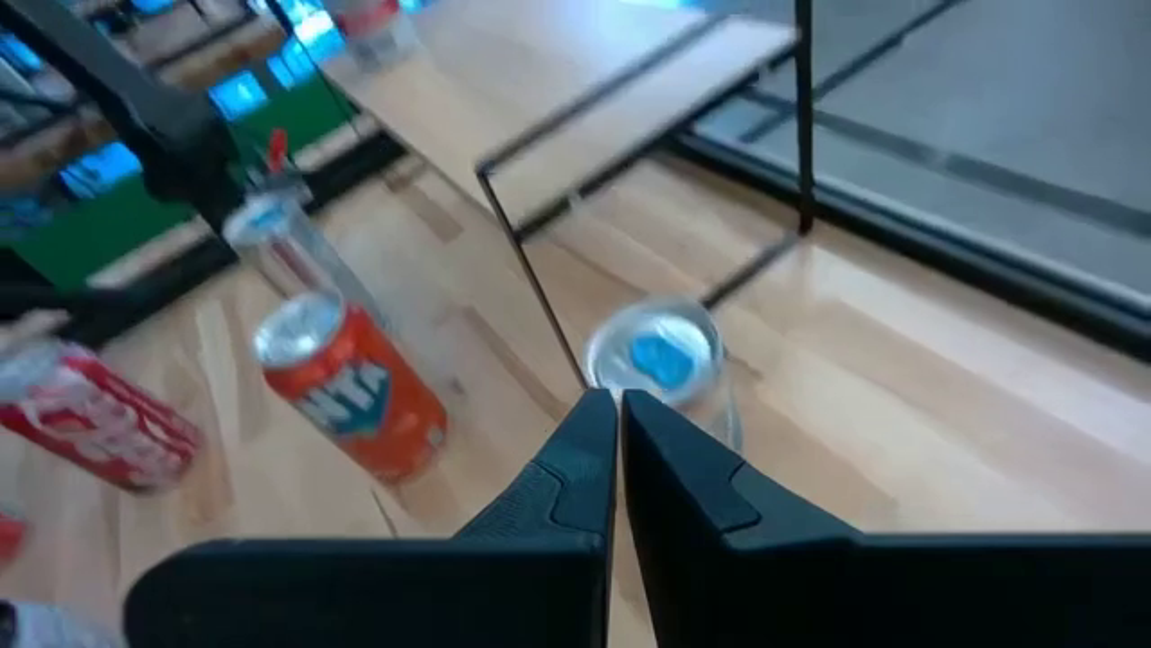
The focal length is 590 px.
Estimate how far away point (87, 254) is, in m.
1.417
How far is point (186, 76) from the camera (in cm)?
141.3
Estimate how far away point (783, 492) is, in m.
0.067
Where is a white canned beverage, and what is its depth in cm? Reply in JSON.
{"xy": [653, 353], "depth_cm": 21.5}
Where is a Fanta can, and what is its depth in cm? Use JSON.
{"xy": [337, 369], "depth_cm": 30.8}
